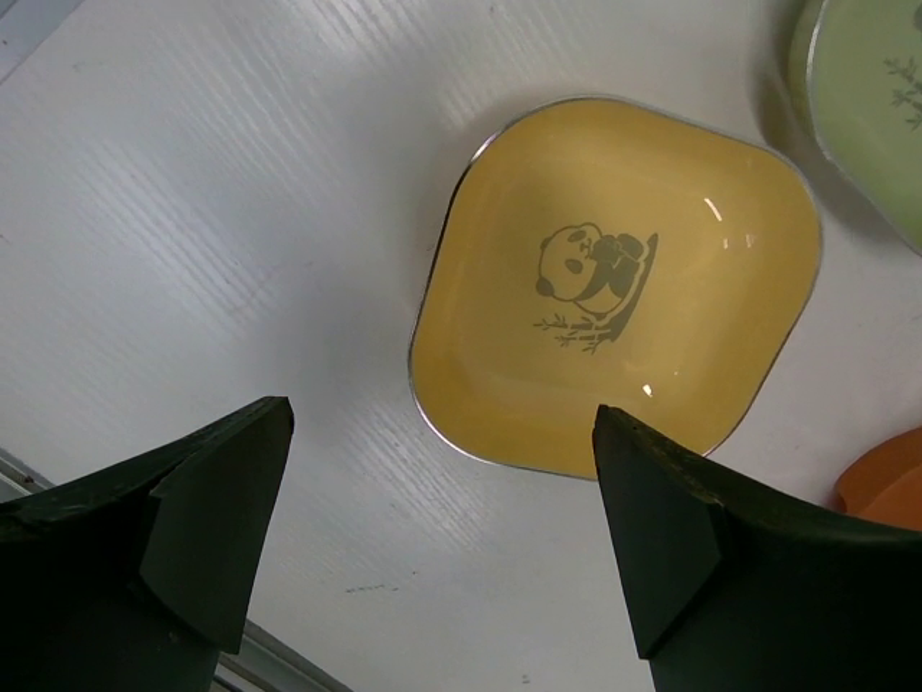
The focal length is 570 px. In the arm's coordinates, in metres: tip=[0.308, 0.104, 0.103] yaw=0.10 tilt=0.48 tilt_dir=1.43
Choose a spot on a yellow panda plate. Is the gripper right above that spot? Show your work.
Yellow panda plate: at (620, 289)
Spot straight below the gripper: (421, 307)
Error right in the image ≈ 0.084 m
Error up in the image ≈ 0.004 m
Image right, in the arm's axes = (cos(yaw), sin(yaw)) = (cos(0.10), sin(0.10)) = (0.995, 0.100)
Image up, in the arm's axes = (-sin(yaw), cos(yaw)) = (-0.100, 0.995)
Move = error right × image right + error up × image up = 0.084 × (0.995, 0.100) + 0.004 × (-0.100, 0.995) = (0.083, 0.012) m
Goal = tip + move = (0.308, 0.104) + (0.083, 0.012) = (0.391, 0.116) m
Length of the move = √(0.083² + 0.012²) = 0.084 m
Lined up (within 0.02 m)? 0.084 ≥ 0.02, so no
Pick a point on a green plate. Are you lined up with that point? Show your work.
Green plate: at (872, 101)
Spot straight below the gripper: (421, 307)
Error right in the image ≈ 0.177 m
Error up in the image ≈ 0.077 m
Image right, in the arm's axes = (cos(yaw), sin(yaw)) = (cos(0.10), sin(0.10)) = (0.995, 0.100)
Image up, in the arm's axes = (-sin(yaw), cos(yaw)) = (-0.100, 0.995)
Move = error right × image right + error up × image up = 0.177 × (0.995, 0.100) + 0.077 × (-0.100, 0.995) = (0.168, 0.094) m
Goal = tip + move = (0.308, 0.104) + (0.168, 0.094) = (0.476, 0.198) m
Length of the move = √(0.168² + 0.094²) = 0.193 m
Lined up (within 0.02 m)? 0.193 ≥ 0.02, so no
